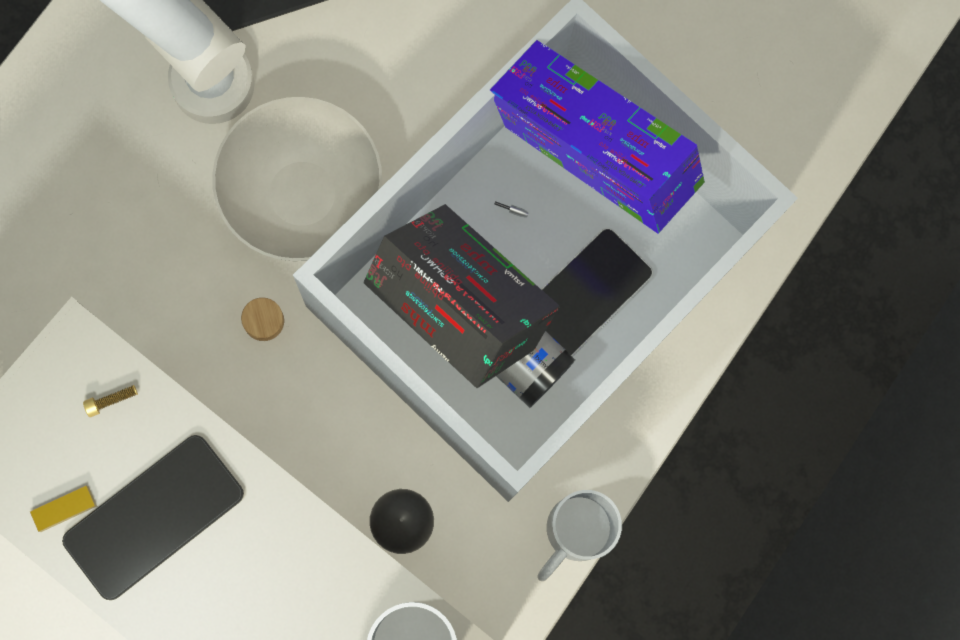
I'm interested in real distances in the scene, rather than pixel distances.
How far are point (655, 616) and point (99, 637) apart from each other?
118.0 centimetres

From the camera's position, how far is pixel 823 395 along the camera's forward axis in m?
2.640

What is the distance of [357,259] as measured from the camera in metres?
1.630

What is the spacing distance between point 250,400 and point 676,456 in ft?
3.670

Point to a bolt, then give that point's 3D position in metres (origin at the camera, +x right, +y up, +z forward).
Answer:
(108, 400), at (-0.318, -0.069, 1.343)

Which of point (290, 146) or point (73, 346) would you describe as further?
point (290, 146)

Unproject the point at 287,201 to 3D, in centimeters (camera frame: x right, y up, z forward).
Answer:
(-20.8, 12.8, 169.6)

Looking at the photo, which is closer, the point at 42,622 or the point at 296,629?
the point at 296,629

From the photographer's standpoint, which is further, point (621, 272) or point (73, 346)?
point (621, 272)

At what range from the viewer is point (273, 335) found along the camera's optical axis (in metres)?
1.657

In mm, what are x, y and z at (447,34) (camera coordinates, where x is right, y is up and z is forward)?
(-36, 316, 1739)

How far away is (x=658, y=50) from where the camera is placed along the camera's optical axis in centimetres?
174.4

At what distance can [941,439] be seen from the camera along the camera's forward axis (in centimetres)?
208.4

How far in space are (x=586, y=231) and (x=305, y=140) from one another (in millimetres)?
320

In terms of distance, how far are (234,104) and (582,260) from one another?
40.9cm

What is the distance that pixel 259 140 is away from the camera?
5.521 ft

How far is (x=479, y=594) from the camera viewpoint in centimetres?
163.5

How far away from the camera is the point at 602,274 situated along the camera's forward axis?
5.533 feet

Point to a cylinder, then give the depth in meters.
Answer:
(262, 319), 1.654 meters
